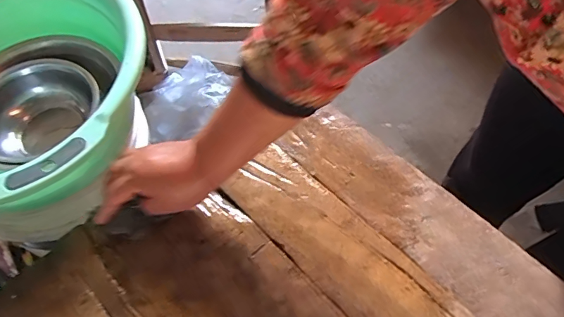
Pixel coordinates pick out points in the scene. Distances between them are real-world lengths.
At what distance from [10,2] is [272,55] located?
48.1 cm

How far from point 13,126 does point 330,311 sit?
494mm

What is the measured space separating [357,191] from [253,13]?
128.2 cm

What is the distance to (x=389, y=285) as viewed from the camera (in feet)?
1.50

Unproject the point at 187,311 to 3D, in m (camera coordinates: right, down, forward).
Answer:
(-0.097, 0.157, 0.440)

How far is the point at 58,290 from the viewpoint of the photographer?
0.45 meters

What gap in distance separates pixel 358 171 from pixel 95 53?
16.08 inches

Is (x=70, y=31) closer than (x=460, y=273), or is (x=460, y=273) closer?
(x=460, y=273)

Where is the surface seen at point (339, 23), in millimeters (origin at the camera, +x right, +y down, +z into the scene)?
(43, -101, 329)

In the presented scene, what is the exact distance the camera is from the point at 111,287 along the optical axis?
1.504ft

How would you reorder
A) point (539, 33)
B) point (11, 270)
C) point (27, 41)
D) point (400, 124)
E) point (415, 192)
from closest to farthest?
1. point (539, 33)
2. point (415, 192)
3. point (27, 41)
4. point (11, 270)
5. point (400, 124)

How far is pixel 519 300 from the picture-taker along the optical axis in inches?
17.74

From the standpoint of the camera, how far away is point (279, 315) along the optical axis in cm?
44.0

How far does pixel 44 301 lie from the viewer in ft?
1.47

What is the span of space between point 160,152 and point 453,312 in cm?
34.3

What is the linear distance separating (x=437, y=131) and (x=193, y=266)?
1.12 m

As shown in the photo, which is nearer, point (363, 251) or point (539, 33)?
point (539, 33)

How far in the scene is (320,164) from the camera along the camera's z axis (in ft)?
1.78

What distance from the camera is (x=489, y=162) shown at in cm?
67.5

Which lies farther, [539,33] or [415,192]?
[415,192]

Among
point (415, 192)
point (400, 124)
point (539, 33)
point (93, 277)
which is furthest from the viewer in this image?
point (400, 124)

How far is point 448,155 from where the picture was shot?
55.03 inches

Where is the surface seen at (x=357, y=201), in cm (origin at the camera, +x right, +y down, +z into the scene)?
(8.9, 5.1, 51.4)
